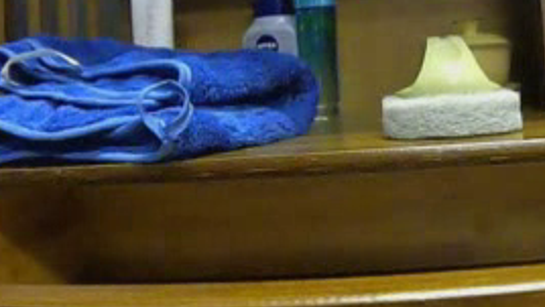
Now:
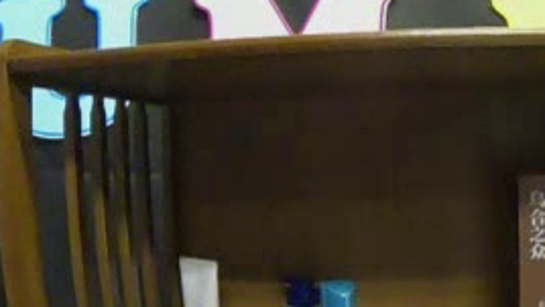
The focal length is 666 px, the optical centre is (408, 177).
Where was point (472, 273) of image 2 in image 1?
out of view
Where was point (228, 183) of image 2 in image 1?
out of view
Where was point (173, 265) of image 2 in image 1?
out of view
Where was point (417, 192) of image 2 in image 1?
out of view
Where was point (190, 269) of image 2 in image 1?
out of view
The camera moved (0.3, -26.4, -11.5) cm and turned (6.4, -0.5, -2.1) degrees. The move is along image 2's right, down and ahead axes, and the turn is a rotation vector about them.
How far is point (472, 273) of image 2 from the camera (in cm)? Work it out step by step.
In image 1: out of view, so can't triangulate
Depth ≈ 74.6 cm
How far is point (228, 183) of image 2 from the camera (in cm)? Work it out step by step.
In image 1: out of view, so can't triangulate
Depth ≈ 74.7 cm
